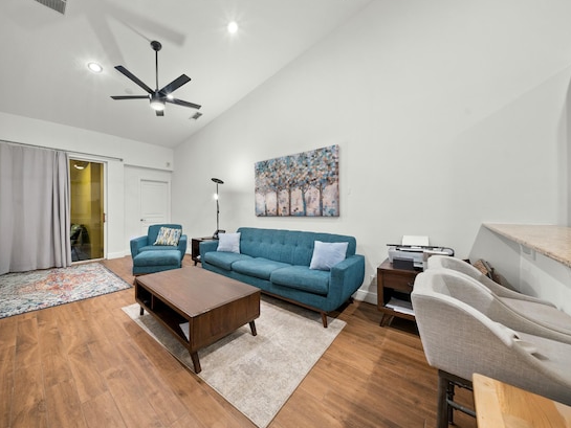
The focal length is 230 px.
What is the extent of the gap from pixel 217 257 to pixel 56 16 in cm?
329

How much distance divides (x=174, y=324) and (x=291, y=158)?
2.57 metres

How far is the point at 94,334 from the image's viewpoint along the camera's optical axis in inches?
77.4

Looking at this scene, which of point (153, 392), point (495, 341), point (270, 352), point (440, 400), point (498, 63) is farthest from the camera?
point (498, 63)

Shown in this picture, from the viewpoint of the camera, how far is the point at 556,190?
1961 mm

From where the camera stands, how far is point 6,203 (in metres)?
3.53

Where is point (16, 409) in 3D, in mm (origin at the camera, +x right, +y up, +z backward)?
(-1554, -1129, -1210)

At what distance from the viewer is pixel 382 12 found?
2.72m

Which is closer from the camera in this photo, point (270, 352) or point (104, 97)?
point (270, 352)

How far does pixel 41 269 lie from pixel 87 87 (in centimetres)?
328

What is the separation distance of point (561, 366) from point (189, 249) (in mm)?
5711

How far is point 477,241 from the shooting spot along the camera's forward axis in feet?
7.48

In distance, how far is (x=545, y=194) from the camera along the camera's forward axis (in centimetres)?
200

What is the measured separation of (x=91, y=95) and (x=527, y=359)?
17.8ft

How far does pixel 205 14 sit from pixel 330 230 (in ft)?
9.88

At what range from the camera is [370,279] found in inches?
111

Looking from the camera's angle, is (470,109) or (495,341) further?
(470,109)

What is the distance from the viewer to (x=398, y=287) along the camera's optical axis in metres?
2.18

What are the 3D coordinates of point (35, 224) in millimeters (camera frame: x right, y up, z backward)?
(-4470, -189, -3796)

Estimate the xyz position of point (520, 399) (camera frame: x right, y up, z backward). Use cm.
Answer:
(58, -46, -60)

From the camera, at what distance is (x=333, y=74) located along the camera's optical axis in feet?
10.1

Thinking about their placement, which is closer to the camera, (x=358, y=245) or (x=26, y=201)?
(x=358, y=245)

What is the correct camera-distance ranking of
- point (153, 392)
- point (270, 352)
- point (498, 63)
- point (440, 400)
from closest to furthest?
1. point (440, 400)
2. point (153, 392)
3. point (270, 352)
4. point (498, 63)
